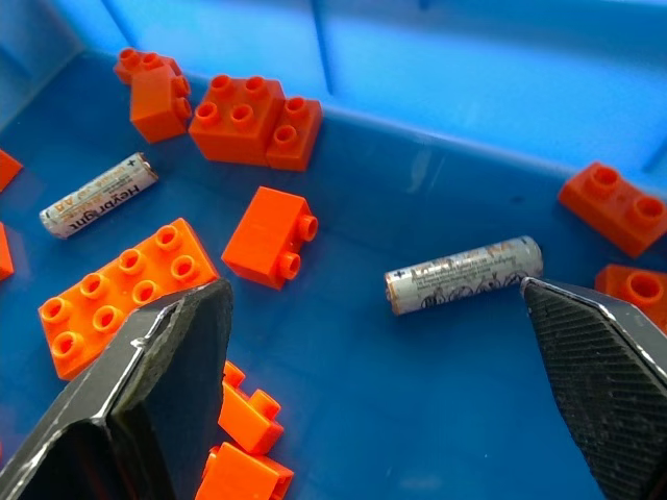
> Pick the nearer of point [410, 450] and point [286, 307].
Point [410, 450].
> Which is farther from the spot the photo was taken from, the battery at pixel [465, 274] or point [475, 169]?
Point [475, 169].
> Camera distance of point [218, 353]?
Approximately 3.4 inches.
> What's the 3D distance point [164, 169] to the battery at pixel [465, 274]?
Approximately 5.4 inches.
> If I'm looking through this camera, how far away is point [57, 96]?
Approximately 8.6 inches.
